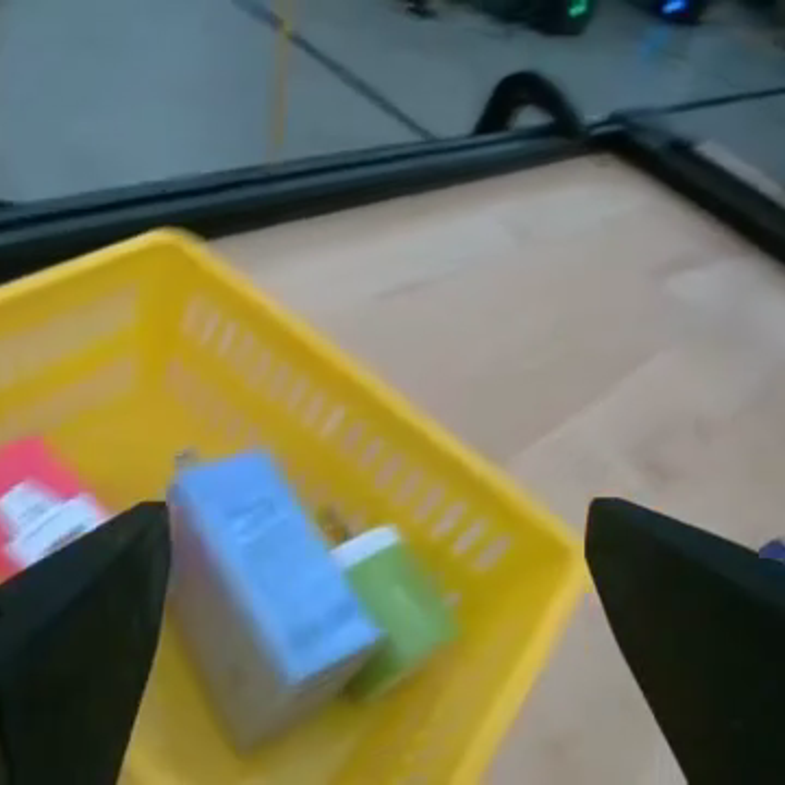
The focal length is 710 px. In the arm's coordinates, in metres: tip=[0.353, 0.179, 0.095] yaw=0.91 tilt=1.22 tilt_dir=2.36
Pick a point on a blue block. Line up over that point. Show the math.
Blue block: pixel (264, 576)
Going straight down, the gripper lands at: (264, 697)
Gap right in the image ≈ -0.004 m
Gap up in the image ≈ 0.022 m
Image right, in the arm's axes = (cos(yaw), sin(yaw)) = (cos(0.91), sin(0.91)) = (0.614, 0.790)
Image up, in the arm's axes = (-sin(yaw), cos(yaw)) = (-0.790, 0.614)
Move = gap right × image right + gap up × image up = -0.004 × (0.614, 0.790) + 0.022 × (-0.790, 0.614) = (-0.020, 0.010) m
Goal = tip + move = (0.353, 0.179) + (-0.020, 0.010) = (0.333, 0.189) m
Length of the move = √((-0.020)² + 0.010²) = 0.022 m
Lined up before the move (within 0.02 m)? 0.022 ≥ 0.02, so no
